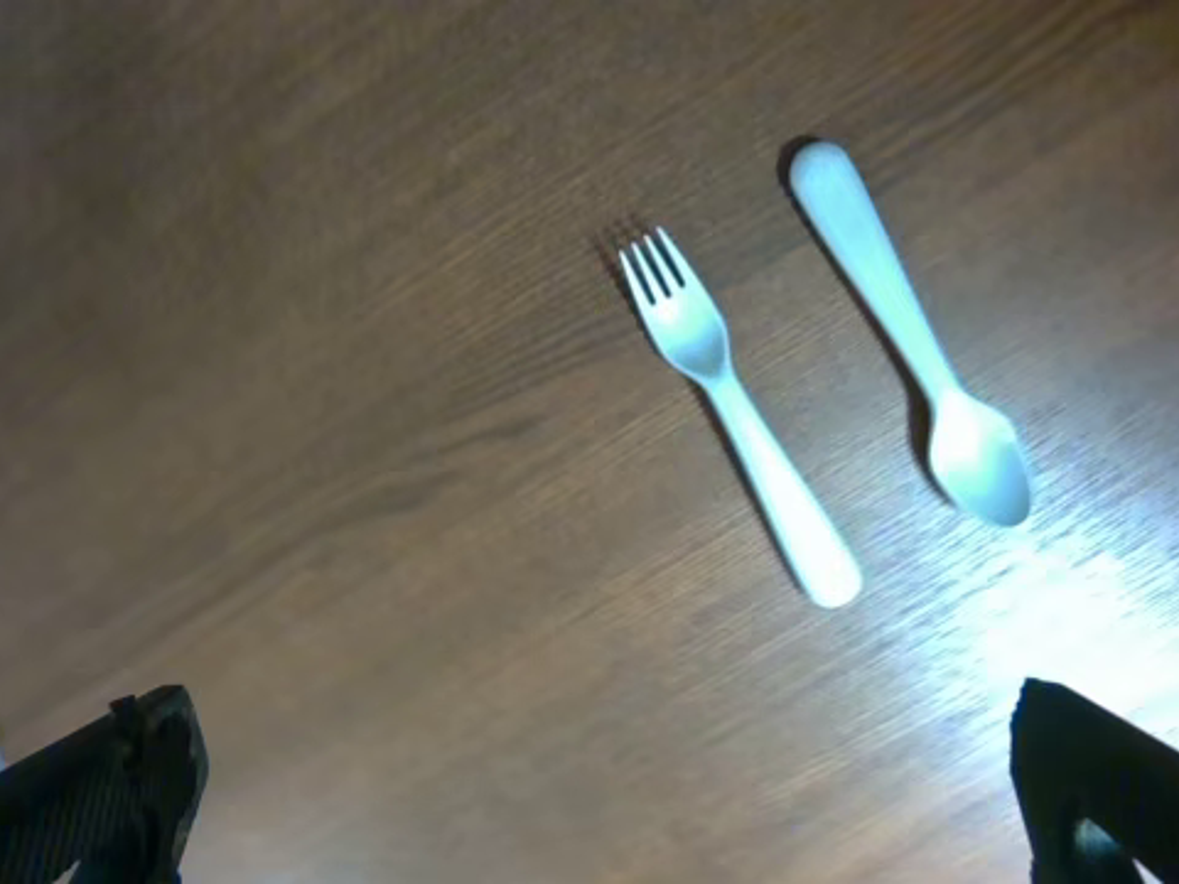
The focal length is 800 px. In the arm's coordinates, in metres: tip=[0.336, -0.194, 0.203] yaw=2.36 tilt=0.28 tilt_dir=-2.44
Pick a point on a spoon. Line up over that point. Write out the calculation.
Spoon: at (978, 467)
Where the gripper would land: (577, 446)
Offset right in the picture ≈ 0.152 m
Offset up in the picture ≈ -0.007 m
Picture right, in the arm's axes = (cos(yaw), sin(yaw)) = (cos(2.36), sin(2.36)) = (-0.710, 0.704)
Picture up, in the arm's axes = (-sin(yaw), cos(yaw)) = (-0.704, -0.710)
Move = offset right · picture right + offset up · picture up = 0.152 · (-0.710, 0.704) + (-0.007) · (-0.704, -0.710) = (-0.103, 0.112) m
New position = tip + move = (0.336, -0.194) + (-0.103, 0.112) = (0.233, -0.082) m
Distance to move = √((-0.103)² + 0.112²) = 0.152 m
Already lined up (within 0.02 m)? 0.152 ≥ 0.02, so no
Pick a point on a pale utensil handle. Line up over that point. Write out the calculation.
Pale utensil handle: at (809, 541)
Where the gripper would land: (577, 446)
Offset right in the picture ≈ 0.089 m
Offset up in the picture ≈ -0.036 m
Picture right, in the arm's axes = (cos(yaw), sin(yaw)) = (cos(2.36), sin(2.36)) = (-0.710, 0.704)
Picture up, in the arm's axes = (-sin(yaw), cos(yaw)) = (-0.704, -0.710)
Move = offset right · picture right + offset up · picture up = 0.089 · (-0.710, 0.704) + (-0.036) · (-0.704, -0.710) = (-0.038, 0.088) m
New position = tip + move = (0.336, -0.194) + (-0.038, 0.088) = (0.298, -0.106) m
Distance to move = √((-0.038)² + 0.088²) = 0.096 m
Already lined up (within 0.02 m)? 0.096 ≥ 0.02, so no
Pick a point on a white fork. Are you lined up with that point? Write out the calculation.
White fork: at (679, 310)
Where the gripper would land: (577, 446)
Offset right in the picture ≈ 0.038 m
Offset up in the picture ≈ 0.051 m
Picture right, in the arm's axes = (cos(yaw), sin(yaw)) = (cos(2.36), sin(2.36)) = (-0.710, 0.704)
Picture up, in the arm's axes = (-sin(yaw), cos(yaw)) = (-0.704, -0.710)
Move = offset right · picture right + offset up · picture up = 0.038 · (-0.710, 0.704) + 0.051 · (-0.704, -0.710) = (-0.063, -0.009) m
New position = tip + move = (0.336, -0.194) + (-0.063, -0.009) = (0.273, -0.203) m
Distance to move = √((-0.063)² + (-0.009)²) = 0.064 m
Lined up (within 0.02 m)? 0.064 ≥ 0.02, so no
